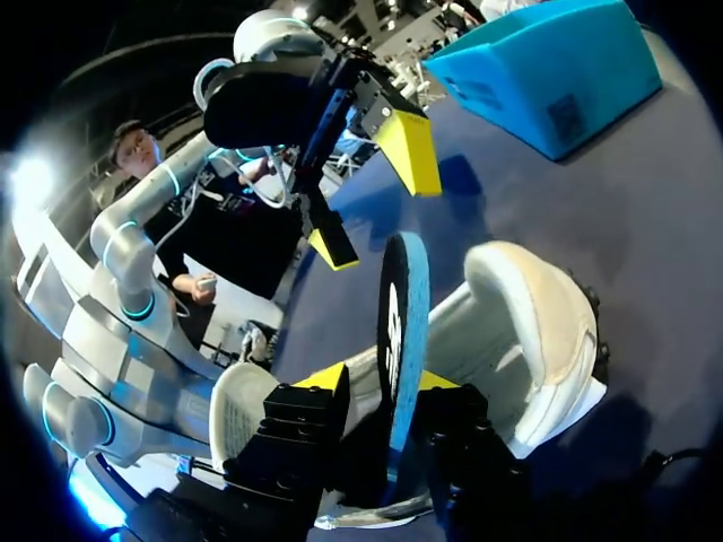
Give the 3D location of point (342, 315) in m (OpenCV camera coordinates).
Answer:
(-0.053, 0.059, 0.362)

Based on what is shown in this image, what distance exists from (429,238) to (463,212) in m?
0.055

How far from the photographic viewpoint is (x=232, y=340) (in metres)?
2.423

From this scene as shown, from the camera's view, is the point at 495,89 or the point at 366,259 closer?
the point at 495,89

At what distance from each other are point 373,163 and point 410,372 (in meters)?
0.744

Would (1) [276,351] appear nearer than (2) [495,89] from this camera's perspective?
No

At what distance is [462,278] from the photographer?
0.224 m

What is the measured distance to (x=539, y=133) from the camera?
17.1 centimetres

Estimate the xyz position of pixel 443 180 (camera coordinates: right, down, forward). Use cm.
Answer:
(10.2, -15.1, 33.7)

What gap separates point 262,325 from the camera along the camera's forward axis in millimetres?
1978

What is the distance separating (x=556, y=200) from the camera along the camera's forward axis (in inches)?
6.71

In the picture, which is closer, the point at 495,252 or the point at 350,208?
the point at 495,252

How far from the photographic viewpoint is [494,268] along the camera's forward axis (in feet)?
0.221

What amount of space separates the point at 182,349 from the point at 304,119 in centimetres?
76.7

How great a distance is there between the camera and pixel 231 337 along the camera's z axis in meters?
2.435

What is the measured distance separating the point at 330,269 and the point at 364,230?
0.359 feet

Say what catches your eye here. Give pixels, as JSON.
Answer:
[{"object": "insole", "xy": [403, 304]}]

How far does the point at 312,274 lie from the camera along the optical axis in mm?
571
